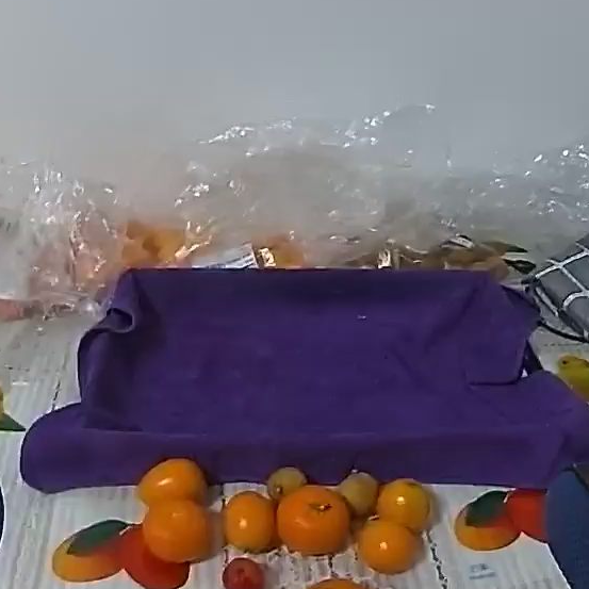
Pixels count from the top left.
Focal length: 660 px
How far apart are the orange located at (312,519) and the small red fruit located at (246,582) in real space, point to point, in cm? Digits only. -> 5.2
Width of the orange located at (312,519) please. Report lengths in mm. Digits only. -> 41
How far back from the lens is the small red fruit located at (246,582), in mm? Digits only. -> 329
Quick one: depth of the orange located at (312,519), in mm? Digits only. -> 351
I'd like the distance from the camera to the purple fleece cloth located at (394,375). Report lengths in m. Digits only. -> 0.501
